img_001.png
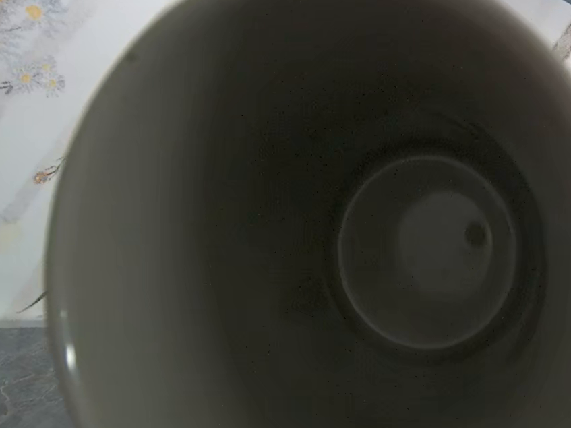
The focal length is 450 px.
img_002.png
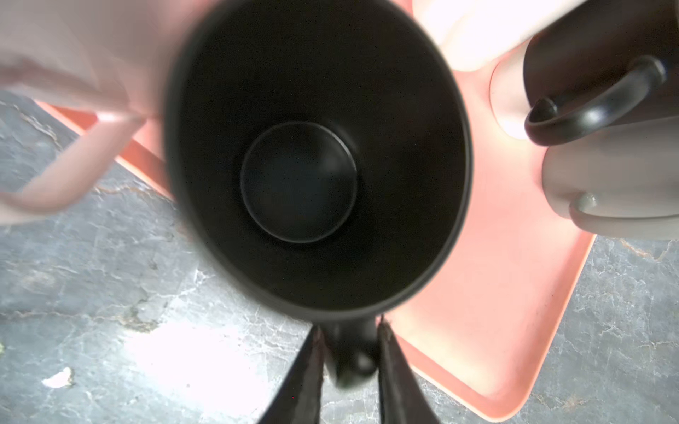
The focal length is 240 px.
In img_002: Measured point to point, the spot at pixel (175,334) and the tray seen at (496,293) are 229 millimetres apart.
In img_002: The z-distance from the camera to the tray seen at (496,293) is 200 millimetres.
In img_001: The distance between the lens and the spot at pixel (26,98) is 661 millimetres.
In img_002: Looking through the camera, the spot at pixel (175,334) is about 132 millimetres away.
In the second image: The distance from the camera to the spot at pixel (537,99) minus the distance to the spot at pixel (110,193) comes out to 42 millimetres.
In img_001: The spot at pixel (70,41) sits 659 millimetres from the camera.
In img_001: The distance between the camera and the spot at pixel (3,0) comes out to 587 millimetres.
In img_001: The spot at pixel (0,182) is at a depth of 695 millimetres.
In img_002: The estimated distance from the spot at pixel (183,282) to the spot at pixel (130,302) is 25 millimetres.
